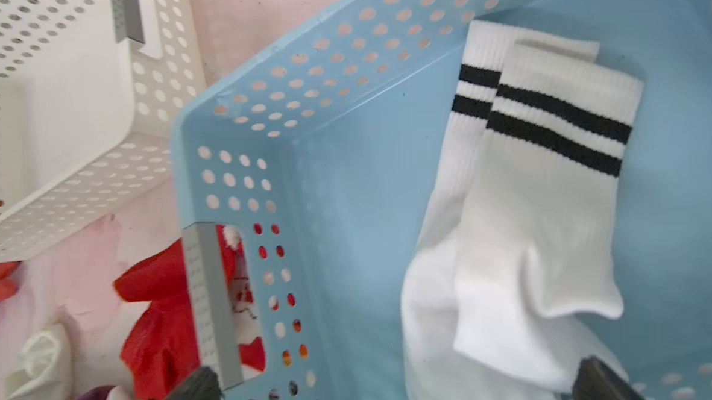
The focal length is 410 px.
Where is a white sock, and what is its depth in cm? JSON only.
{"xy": [536, 153], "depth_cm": 21.6}
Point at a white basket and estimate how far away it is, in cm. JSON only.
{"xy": [62, 72], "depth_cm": 43.2}
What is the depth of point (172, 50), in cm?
31.4
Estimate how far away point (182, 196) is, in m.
0.222
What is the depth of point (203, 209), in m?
0.222
